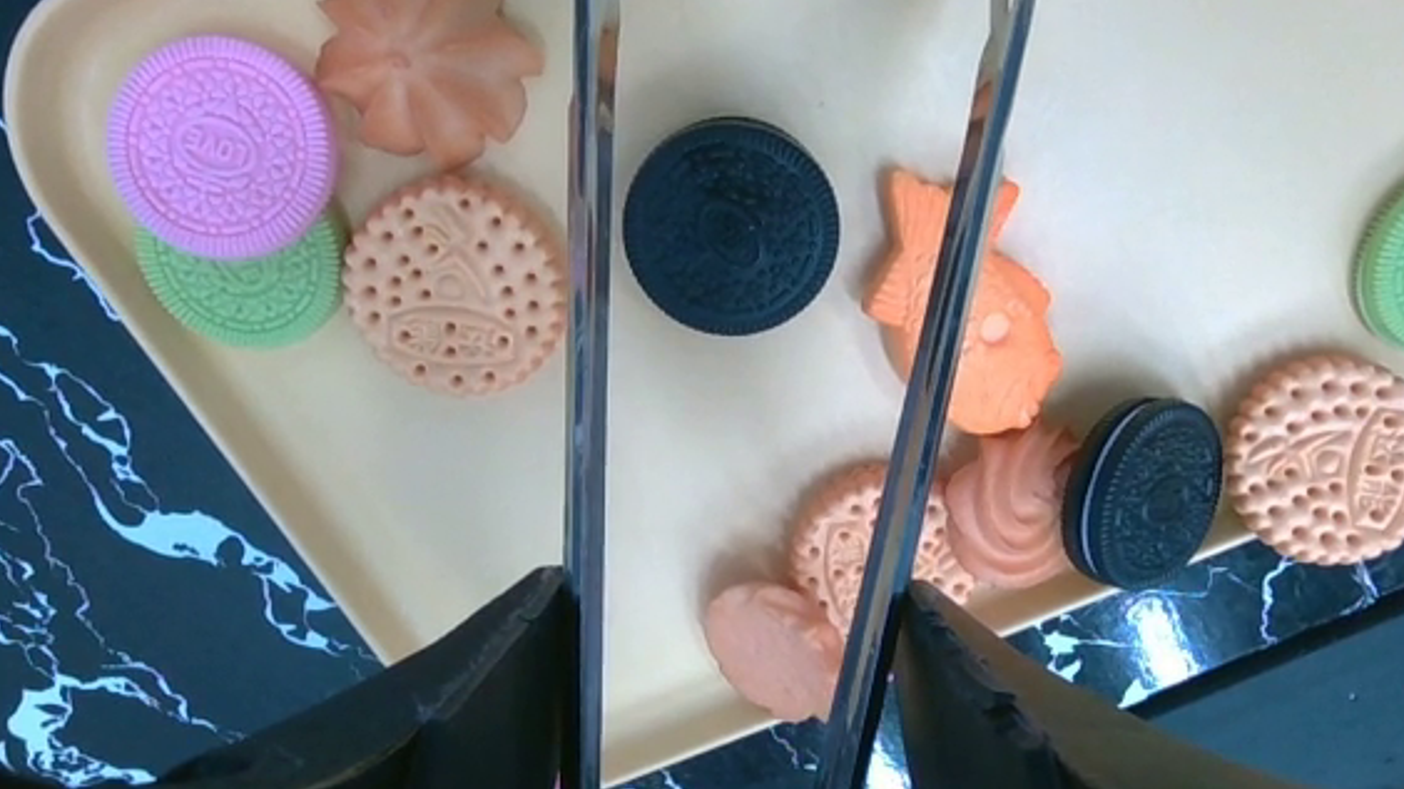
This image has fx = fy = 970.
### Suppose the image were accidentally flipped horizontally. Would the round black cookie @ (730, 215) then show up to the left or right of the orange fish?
right

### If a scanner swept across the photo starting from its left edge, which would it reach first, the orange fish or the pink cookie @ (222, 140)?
the pink cookie

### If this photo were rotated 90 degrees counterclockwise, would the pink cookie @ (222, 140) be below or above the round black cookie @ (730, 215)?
below

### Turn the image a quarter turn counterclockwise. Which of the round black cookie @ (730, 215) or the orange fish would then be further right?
the orange fish

